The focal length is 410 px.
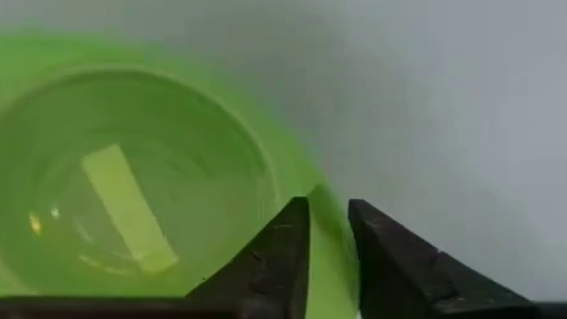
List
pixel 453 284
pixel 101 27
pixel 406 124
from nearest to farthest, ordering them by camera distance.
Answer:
pixel 453 284
pixel 101 27
pixel 406 124

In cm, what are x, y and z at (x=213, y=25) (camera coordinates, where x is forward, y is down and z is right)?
(10.7, -3.6, -1.9)

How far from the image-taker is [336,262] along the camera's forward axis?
120mm

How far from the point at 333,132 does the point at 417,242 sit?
53mm

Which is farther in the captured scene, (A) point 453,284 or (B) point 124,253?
(B) point 124,253

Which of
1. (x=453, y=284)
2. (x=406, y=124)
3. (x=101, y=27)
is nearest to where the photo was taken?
(x=453, y=284)

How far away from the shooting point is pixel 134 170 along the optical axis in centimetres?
11.9

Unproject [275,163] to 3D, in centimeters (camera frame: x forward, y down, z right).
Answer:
(12.2, 0.1, -0.2)

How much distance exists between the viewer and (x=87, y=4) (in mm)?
102

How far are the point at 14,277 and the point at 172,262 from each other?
0.05m

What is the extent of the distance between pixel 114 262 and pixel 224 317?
0.348ft

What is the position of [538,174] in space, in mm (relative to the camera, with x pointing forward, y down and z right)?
(138, 5, 87)

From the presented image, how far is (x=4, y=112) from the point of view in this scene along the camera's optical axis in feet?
0.36

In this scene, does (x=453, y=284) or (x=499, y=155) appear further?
(x=499, y=155)

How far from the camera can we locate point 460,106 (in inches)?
4.90

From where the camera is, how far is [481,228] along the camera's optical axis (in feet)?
0.47

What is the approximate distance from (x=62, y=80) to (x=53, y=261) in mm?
57

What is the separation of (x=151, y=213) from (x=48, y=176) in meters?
0.03

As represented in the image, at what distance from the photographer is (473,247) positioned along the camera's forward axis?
147mm

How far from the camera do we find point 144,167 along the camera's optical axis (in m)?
0.12

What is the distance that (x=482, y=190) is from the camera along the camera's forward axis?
138 mm
